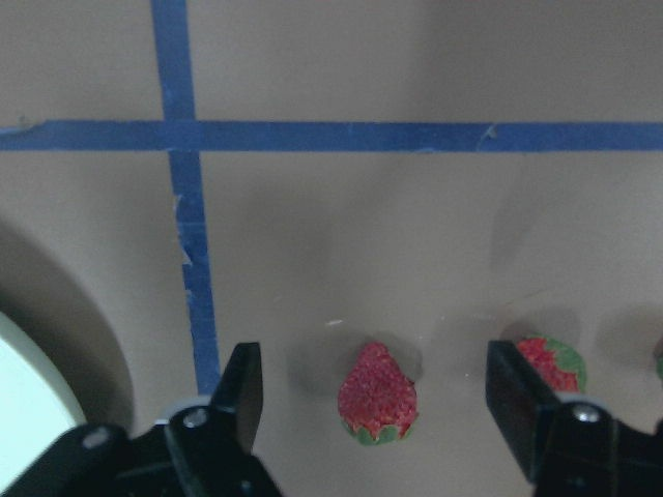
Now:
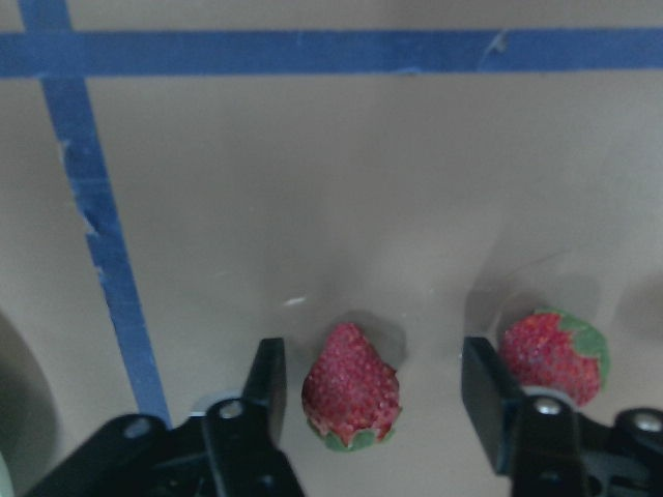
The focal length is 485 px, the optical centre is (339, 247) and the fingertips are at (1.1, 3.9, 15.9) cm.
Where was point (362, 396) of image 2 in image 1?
[388, 398]
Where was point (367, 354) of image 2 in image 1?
[391, 366]
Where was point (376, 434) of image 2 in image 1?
[398, 430]
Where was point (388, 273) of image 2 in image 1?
[409, 302]
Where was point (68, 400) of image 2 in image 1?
[146, 398]
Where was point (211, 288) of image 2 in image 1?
[271, 309]
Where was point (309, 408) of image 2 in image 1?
[344, 408]
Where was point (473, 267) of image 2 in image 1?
[476, 299]
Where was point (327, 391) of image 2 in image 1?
[359, 394]
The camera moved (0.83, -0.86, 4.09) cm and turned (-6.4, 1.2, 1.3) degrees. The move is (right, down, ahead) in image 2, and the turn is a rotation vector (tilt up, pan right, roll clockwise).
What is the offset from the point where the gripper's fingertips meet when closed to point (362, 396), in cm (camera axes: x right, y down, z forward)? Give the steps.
In image 1: (388, 398)
Lens distortion: small
With the camera's turn undone = (388, 398) rotated by (6.4, -1.2, -1.3) degrees = (379, 339)
Shift in y = 339 - 396 = -57 px
Pixels from centre = 339 - 247 = 92 px
Depth = (focal length · move down - pixels from centre · move ahead) / shift = (485 · (-0.86) - 92 · 4.09) / (-57) = (-417.1 - 376.28) / (-57) = -793.38 / (-57) = 13.9 cm
Right of the camera = (x - centre x) · depth / focal length = (362 - 339) · 13.9 / 485 = 0.7 cm
Down from the camera = (y - centre y) · depth / focal length = (396 - 247) · 13.9 / 485 = 4.3 cm
From the fingertips = (right, down, depth) - fingertips = (0.7, 4.3, 13.9) - (1.1, 3.9, 15.9) = (-0.4, 0.4, -2.0) cm
If I closed now, would that point be between the fingertips? yes
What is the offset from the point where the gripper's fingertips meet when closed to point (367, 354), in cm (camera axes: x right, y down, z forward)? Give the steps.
In image 1: (391, 366)
Lens distortion: small
With the camera's turn undone = (391, 366) rotated by (6.4, -1.2, -1.3) degrees = (382, 309)
Shift in y = 309 - 354 = -45 px
Pixels from centre = 309 - 247 = 62 px
Depth = (focal length · move down - pixels from centre · move ahead) / shift = (485 · (-0.86) - 62 · 4.09) / (-45) = (-417.1 - 253.58) / (-45) = -670.68 / (-45) = 14.9 cm
Right of the camera = (x - centre x) · depth / focal length = (367 - 339) · 14.9 / 485 = 0.9 cm
Down from the camera = (y - centre y) · depth / focal length = (354 - 247) · 14.9 / 485 = 3.3 cm
From the fingertips = (right, down, depth) - fingertips = (0.9, 3.3, 14.9) - (1.1, 3.9, 15.9) = (-0.2, -0.6, -1.0) cm
If I closed now, would that point be between the fingertips? yes
